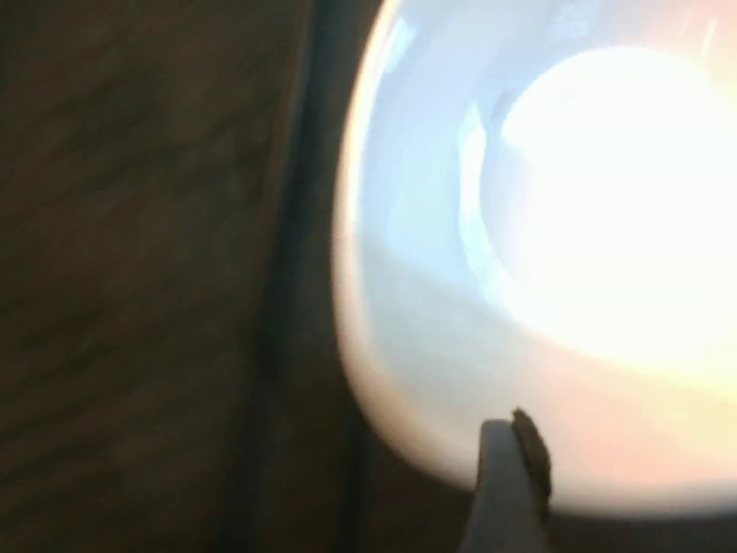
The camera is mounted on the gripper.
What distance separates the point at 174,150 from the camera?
196 mm

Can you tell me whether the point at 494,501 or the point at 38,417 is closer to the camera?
the point at 494,501

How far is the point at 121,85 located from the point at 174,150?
24 mm

